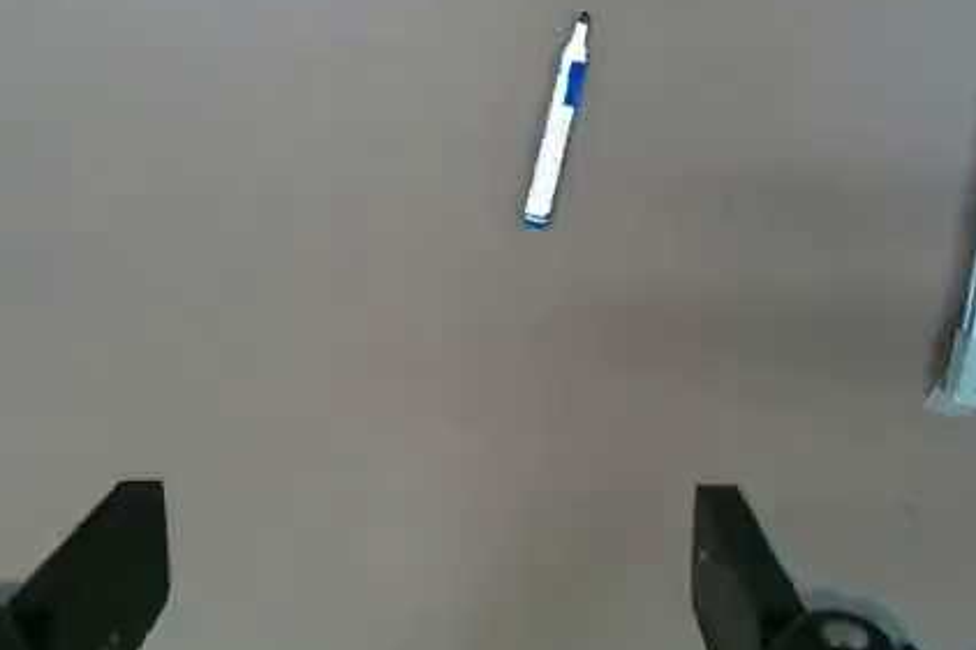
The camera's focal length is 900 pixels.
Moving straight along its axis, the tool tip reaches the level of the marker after 0.415 m.
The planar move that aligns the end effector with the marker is 0.058 m right and 0.092 m up.
